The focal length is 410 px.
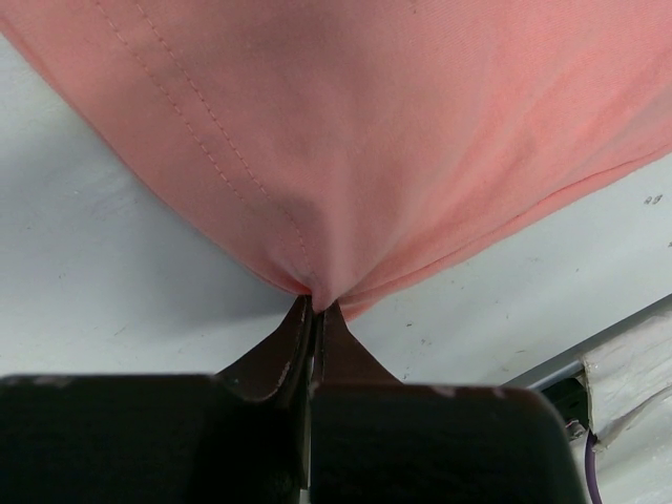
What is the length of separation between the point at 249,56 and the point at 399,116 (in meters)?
0.044

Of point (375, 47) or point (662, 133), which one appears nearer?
point (375, 47)

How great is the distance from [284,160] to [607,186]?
130mm

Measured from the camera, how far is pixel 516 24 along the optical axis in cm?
11.0

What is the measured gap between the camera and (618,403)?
0.883 feet

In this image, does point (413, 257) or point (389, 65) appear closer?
point (389, 65)

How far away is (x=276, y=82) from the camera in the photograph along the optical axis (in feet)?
0.339

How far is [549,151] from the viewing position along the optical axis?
13.8 centimetres

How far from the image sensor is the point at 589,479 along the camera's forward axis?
1.029 ft

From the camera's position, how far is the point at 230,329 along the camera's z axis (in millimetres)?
147

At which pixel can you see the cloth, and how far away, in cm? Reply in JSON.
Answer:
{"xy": [399, 126], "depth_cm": 11.8}

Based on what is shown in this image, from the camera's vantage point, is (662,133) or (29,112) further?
(662,133)

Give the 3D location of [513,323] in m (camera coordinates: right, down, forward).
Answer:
(0.087, 0.034, 0.198)

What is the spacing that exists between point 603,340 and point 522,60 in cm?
18.2

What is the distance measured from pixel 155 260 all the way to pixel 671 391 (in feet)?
1.144

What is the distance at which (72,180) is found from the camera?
0.102 m

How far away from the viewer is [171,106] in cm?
10.0

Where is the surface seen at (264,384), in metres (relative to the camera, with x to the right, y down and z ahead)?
(-0.012, 0.022, 0.071)
